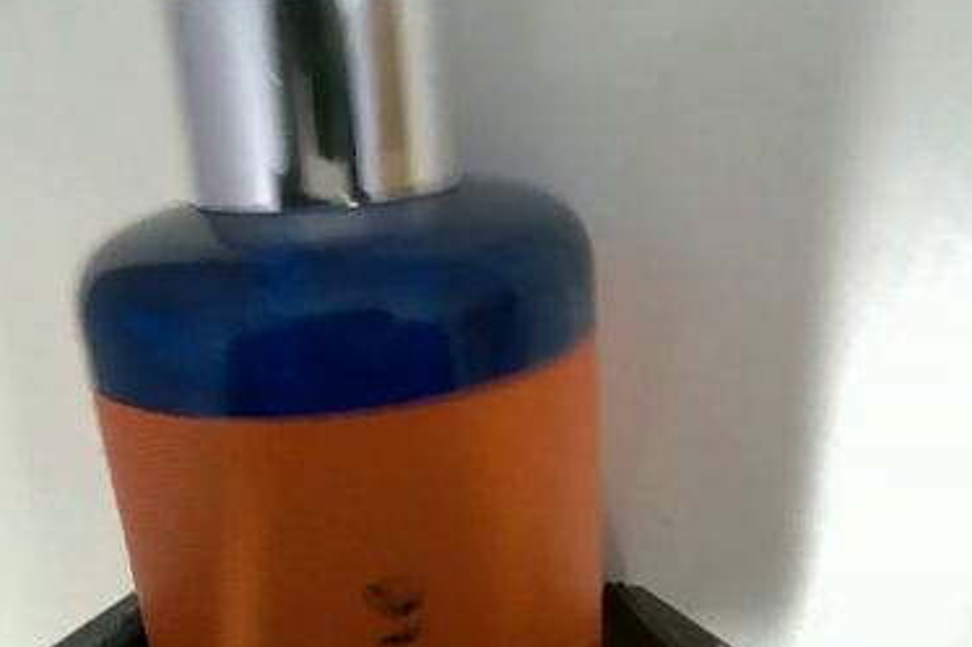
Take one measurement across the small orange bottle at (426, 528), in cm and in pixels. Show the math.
Real size: about 5.2 cm
Edge pixels: (126, 539), (601, 522)
Size in the image = sqrt((601 - 126)^2 + (539 - 522)^2) = 475 px
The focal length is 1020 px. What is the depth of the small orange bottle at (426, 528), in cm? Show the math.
Distance = focal length * real size / size in the image = 1020 * 5.2 / 475 = 11.2 cm
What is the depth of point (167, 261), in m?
0.10
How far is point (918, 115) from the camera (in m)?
0.12
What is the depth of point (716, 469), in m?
0.14
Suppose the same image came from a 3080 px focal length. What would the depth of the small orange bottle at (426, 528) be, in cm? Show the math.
Distance = focal length * real size / size in the image = 3080 * 5.2 / 475 = 33.7 cm
